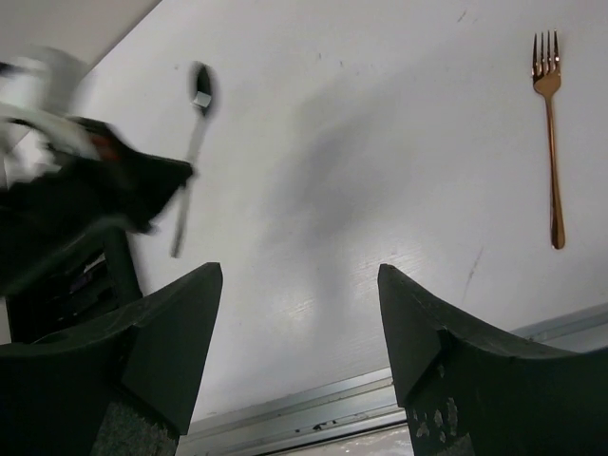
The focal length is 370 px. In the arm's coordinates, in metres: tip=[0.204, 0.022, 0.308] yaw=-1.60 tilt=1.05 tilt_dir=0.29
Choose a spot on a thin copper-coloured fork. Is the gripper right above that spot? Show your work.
Thin copper-coloured fork: pixel (551, 142)
Going straight down, the gripper lands at: (440, 267)
Gap right in the picture ≈ 0.111 m
Gap up in the picture ≈ 0.121 m
Picture right, in the arm's axes = (cos(yaw), sin(yaw)) = (cos(-1.60), sin(-1.60)) = (-0.029, -1.000)
Picture up, in the arm's axes = (-sin(yaw), cos(yaw)) = (1.000, -0.029)
Move = gap right × picture right + gap up × picture up = 0.111 × (-0.029, -1.000) + 0.121 × (1.000, -0.029) = (0.118, -0.115) m
New position = tip + move = (0.204, 0.022) + (0.118, -0.115) = (0.322, -0.093) m
Distance to move = √(0.118² + (-0.115)²) = 0.165 m
Lined up (within 0.02 m)? 0.165 ≥ 0.02, so no
